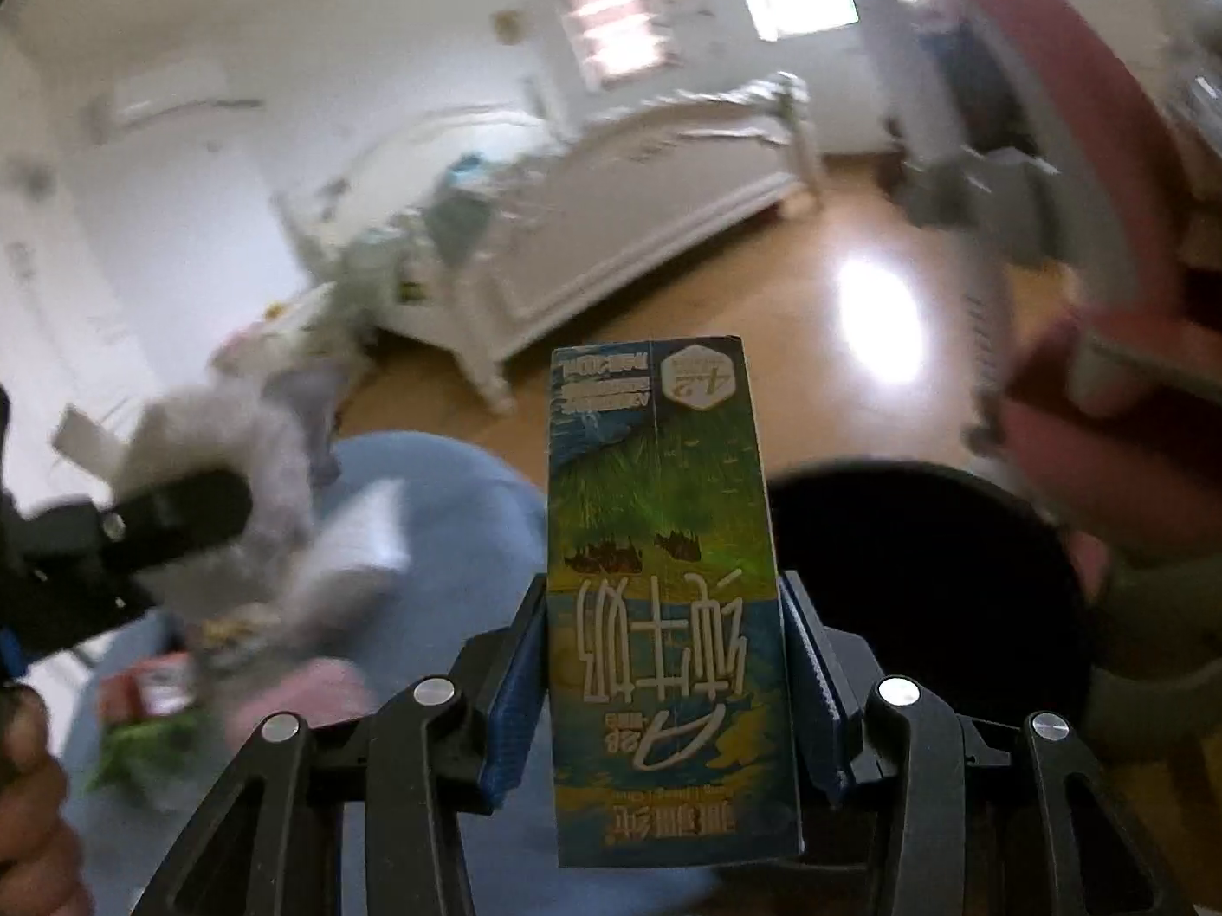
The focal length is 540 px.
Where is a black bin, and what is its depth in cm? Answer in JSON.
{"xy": [941, 570], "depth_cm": 32.8}
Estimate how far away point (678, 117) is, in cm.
171.1
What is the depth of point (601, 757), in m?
0.088
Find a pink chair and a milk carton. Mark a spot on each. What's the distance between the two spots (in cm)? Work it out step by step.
Pink chair: pixel (1080, 189), depth ≈ 22.9 cm
Milk carton: pixel (669, 604), depth ≈ 9.9 cm
Offset across the image ≈ 33.4 cm
Depth offset = 22.9 − 9.9 = 13.0 cm
Total distance = √(offset across the image² + depth offset²) = √(33.4² + 13.0²) = 35.8 cm
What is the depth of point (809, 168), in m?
2.236
